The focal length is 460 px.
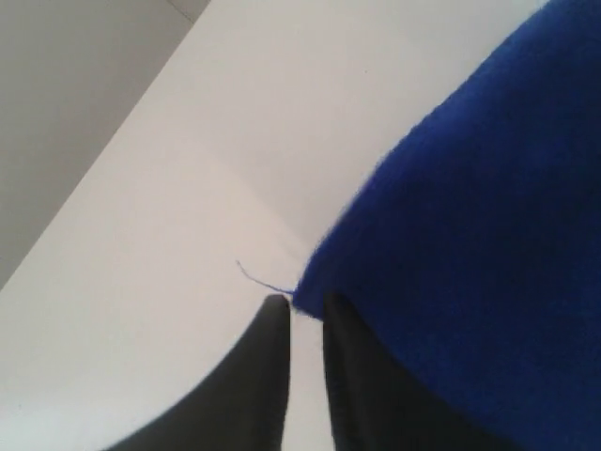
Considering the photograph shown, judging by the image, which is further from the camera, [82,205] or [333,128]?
[82,205]

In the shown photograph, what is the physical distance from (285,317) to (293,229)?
12.3 cm

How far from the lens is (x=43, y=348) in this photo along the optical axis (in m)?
0.29

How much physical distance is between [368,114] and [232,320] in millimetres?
119

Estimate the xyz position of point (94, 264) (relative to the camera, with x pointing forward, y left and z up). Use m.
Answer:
(0.290, 0.127, -0.037)

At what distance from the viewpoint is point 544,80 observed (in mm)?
138

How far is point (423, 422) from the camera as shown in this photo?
6.5 centimetres

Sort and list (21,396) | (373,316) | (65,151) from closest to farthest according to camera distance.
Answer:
(373,316), (21,396), (65,151)

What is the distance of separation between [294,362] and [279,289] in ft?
0.11

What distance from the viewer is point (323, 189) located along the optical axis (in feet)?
0.72

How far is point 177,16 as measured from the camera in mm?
318

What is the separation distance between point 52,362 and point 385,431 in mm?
280

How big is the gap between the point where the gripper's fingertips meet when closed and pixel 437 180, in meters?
0.06

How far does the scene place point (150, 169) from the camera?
0.949ft

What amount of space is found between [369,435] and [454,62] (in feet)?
0.60

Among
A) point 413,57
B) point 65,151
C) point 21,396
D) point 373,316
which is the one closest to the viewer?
point 373,316

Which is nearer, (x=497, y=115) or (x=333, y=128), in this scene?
(x=497, y=115)

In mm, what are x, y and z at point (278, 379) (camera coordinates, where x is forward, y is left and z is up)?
(88, 4, -33)

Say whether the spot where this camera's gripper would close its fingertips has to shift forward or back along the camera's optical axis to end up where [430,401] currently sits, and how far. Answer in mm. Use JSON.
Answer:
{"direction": "back", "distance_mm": 48}

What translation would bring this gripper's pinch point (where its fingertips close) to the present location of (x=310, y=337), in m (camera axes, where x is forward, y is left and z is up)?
(0.081, -0.003, -0.026)

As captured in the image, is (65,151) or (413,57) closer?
(413,57)

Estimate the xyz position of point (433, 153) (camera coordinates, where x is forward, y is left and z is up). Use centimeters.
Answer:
(13.5, -3.9, 1.5)

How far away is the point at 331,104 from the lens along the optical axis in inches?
9.20

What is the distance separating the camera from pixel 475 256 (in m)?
0.13

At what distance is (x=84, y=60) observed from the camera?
0.31 meters

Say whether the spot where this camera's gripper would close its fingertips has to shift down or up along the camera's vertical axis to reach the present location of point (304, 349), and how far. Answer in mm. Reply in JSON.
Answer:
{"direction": "down", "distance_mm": 31}

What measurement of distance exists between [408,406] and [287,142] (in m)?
0.18
